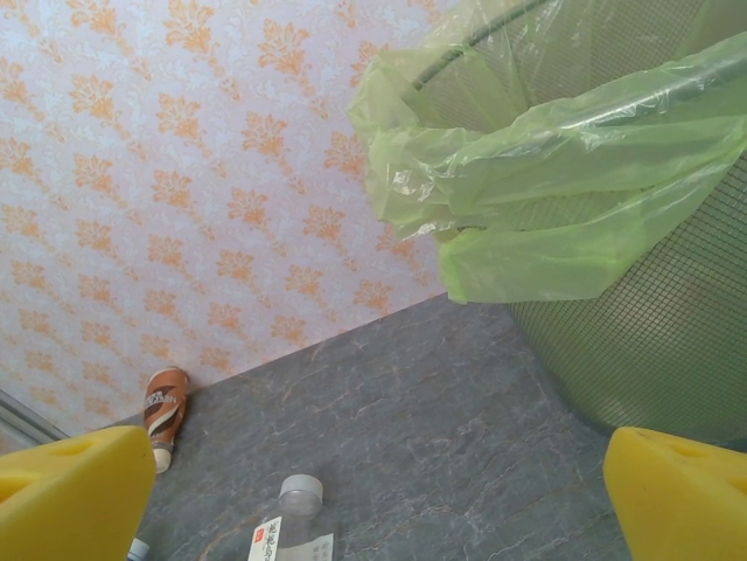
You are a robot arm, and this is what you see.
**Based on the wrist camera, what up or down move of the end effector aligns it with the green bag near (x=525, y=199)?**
1.9 cm up

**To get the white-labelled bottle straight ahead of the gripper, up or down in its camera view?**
down

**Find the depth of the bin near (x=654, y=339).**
roughly 24.6 cm

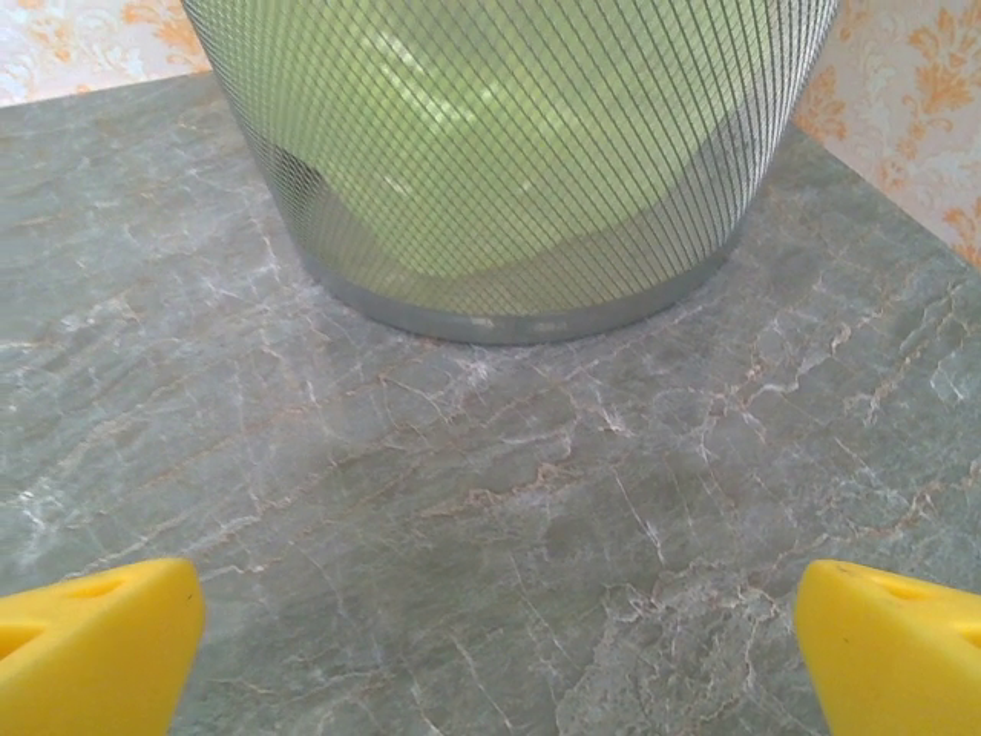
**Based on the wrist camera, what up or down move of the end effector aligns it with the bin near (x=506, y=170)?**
4.9 cm up

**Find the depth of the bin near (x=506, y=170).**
roughly 15.9 cm

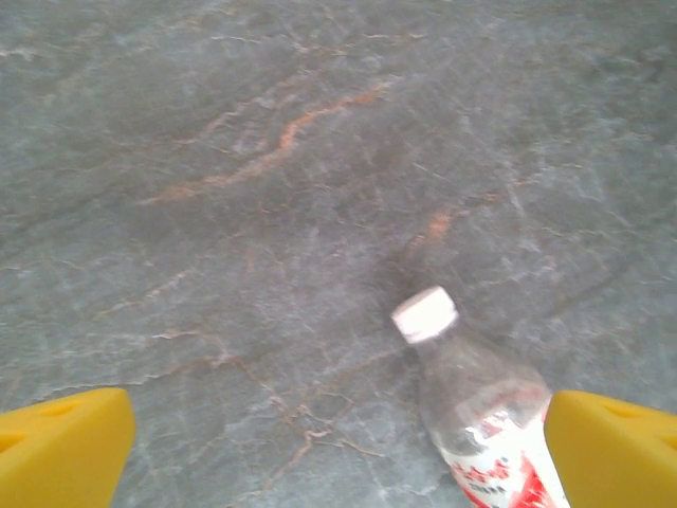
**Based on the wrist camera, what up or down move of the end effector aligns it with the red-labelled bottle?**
8.7 cm down

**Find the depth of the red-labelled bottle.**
roughly 19.7 cm

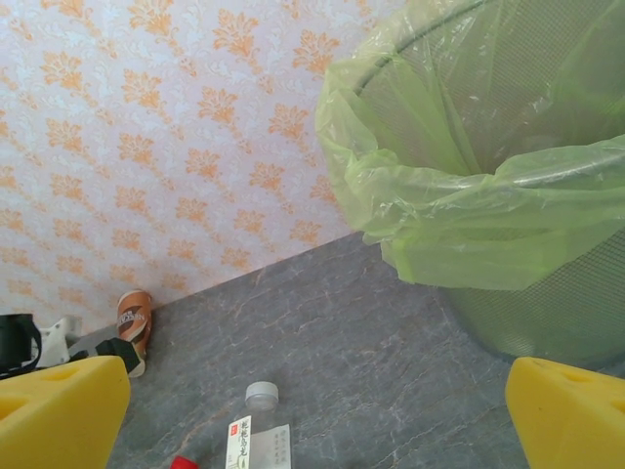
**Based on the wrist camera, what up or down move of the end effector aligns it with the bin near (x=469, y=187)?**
0.7 cm up

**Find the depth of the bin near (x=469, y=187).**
roughly 19.7 cm

